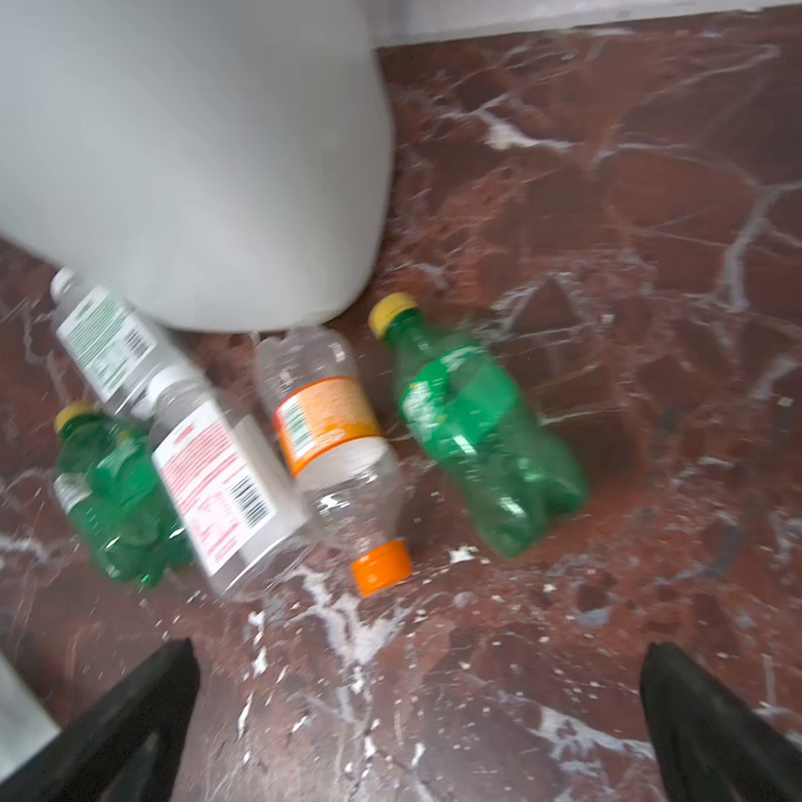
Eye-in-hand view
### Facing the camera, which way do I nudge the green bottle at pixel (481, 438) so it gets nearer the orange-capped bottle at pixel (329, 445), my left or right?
right

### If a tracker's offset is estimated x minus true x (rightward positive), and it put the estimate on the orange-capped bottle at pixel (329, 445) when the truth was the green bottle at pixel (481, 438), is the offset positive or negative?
negative

